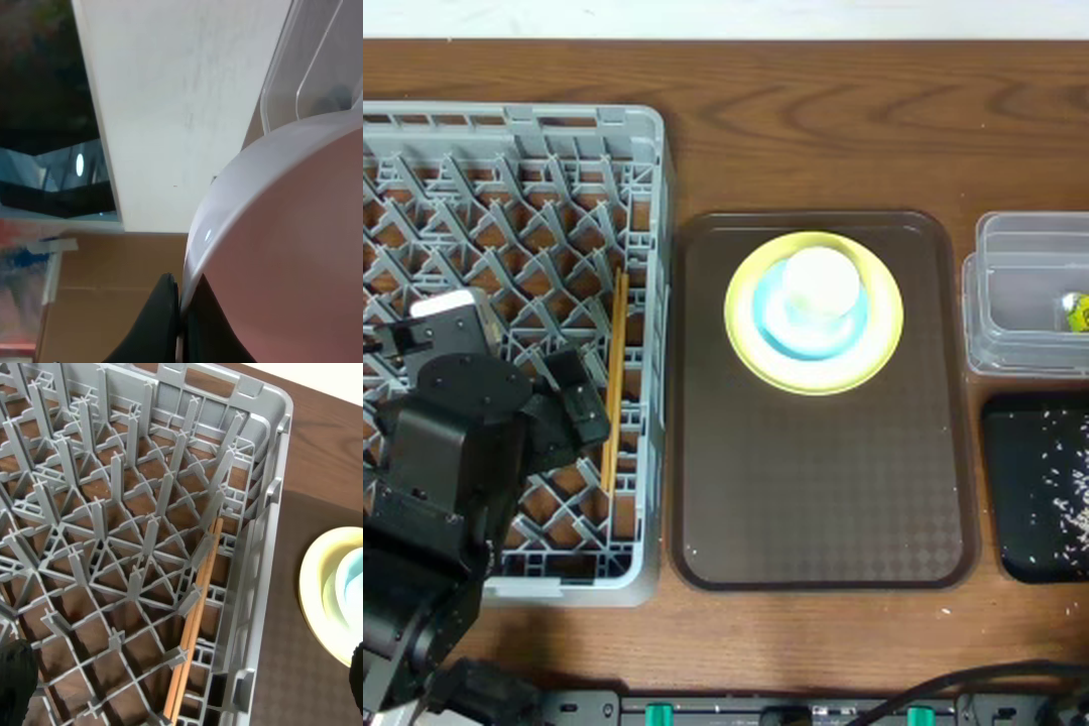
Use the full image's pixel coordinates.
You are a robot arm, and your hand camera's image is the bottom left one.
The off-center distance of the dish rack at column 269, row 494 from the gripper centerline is 8.2cm right.
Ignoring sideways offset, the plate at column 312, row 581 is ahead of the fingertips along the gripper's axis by 26.0cm.
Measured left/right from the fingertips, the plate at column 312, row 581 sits 14.5cm right.
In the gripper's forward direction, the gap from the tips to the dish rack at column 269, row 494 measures 25.7cm.
